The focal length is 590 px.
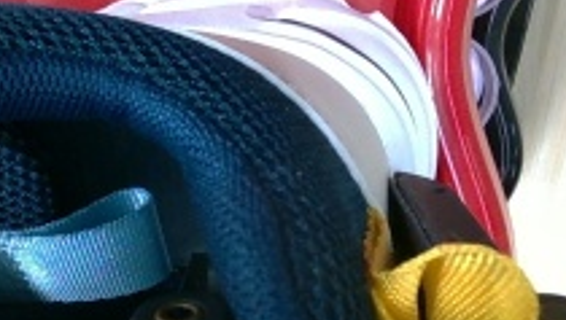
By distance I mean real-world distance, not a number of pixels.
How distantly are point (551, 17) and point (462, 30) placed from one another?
31.2 cm

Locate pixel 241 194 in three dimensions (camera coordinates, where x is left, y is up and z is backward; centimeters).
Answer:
(0.5, -0.5, -7.5)

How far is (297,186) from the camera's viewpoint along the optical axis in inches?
3.01

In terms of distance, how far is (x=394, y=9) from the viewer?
0.152 metres

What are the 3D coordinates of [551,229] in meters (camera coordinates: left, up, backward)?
(-0.204, -0.054, -0.443)

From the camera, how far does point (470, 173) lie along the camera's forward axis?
0.518 ft

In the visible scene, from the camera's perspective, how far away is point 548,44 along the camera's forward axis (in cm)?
42.1

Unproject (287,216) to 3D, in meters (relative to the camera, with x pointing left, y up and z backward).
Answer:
(-0.001, -0.007, -0.075)

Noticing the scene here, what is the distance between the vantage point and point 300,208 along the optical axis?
0.076 m

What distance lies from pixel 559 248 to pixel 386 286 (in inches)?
16.60

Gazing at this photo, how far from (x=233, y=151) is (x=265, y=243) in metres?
0.013

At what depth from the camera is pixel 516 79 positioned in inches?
17.04

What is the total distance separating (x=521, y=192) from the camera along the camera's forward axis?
1.462 feet

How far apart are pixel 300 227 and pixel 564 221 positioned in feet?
1.385

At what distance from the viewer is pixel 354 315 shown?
7.2 cm

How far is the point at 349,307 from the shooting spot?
0.072 meters
